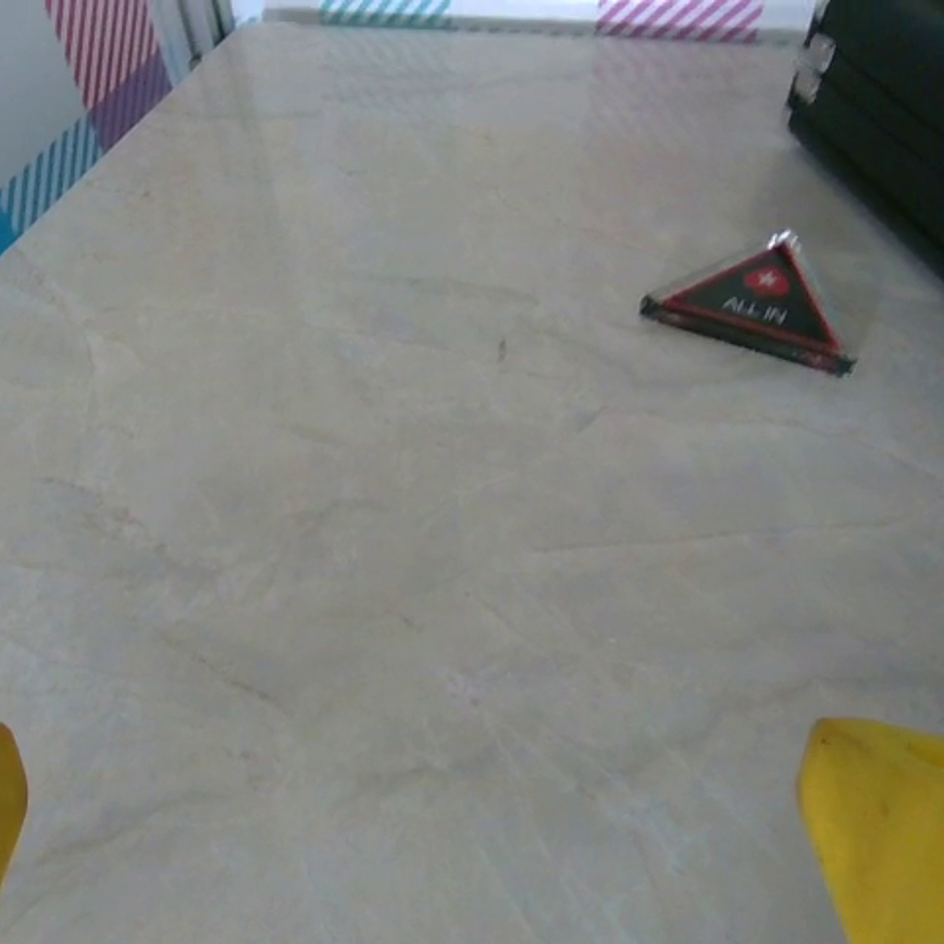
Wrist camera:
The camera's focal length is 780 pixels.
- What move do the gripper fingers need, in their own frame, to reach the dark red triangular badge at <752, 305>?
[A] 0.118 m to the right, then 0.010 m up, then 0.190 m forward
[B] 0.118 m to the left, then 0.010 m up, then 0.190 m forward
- A
